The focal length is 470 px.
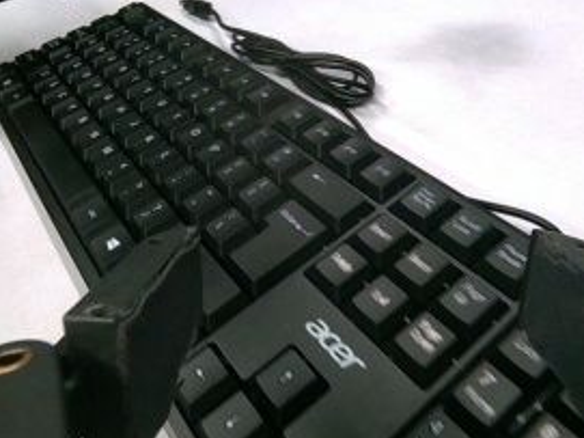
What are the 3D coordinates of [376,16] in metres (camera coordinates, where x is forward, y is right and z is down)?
(0.324, 0.059, -0.142)

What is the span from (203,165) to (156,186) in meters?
0.024

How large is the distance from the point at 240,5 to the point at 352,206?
10.54 inches

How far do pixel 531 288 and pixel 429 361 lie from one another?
2.03 inches

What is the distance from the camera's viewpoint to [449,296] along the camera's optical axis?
0.142 meters

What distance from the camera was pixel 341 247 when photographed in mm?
164

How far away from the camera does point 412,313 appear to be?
145mm

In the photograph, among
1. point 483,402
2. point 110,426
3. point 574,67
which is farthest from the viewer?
point 574,67

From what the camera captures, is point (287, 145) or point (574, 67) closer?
point (287, 145)

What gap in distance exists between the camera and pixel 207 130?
0.227m

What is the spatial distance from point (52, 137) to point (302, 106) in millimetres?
135

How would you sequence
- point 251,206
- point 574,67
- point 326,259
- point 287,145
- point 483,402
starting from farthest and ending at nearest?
point 574,67, point 287,145, point 251,206, point 326,259, point 483,402

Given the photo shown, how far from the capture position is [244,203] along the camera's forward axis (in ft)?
0.622

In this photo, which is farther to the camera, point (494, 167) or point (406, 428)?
point (494, 167)

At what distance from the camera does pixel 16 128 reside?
0.892ft

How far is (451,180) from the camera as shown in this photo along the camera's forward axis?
20.2 centimetres

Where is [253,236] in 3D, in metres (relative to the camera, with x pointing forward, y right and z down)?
(0.181, -0.015, 0.007)

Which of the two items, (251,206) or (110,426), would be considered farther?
(251,206)

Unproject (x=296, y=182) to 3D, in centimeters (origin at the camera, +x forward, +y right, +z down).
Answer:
(19.0, 0.2, -1.5)

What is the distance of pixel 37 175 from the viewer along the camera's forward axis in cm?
23.9

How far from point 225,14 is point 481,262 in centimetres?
30.2

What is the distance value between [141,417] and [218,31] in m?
0.331

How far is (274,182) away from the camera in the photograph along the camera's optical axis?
200 mm
